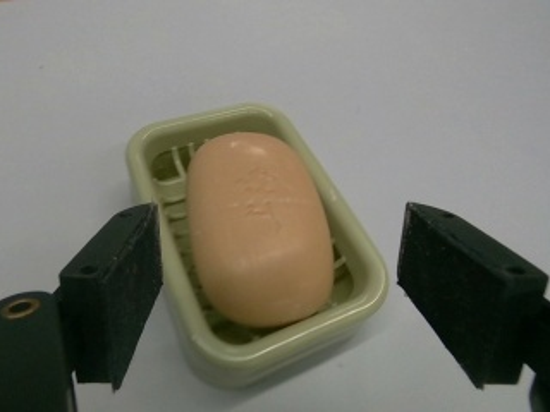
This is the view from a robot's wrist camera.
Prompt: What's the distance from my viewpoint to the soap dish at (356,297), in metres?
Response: 0.143 metres

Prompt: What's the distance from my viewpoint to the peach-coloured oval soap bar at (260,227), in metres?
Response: 0.142 metres

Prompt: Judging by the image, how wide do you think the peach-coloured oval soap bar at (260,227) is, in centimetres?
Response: 5.5 centimetres

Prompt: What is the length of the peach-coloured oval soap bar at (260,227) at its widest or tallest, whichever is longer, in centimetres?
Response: 8.5 centimetres

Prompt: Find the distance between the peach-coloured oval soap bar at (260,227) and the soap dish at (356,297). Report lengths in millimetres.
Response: 46 millimetres

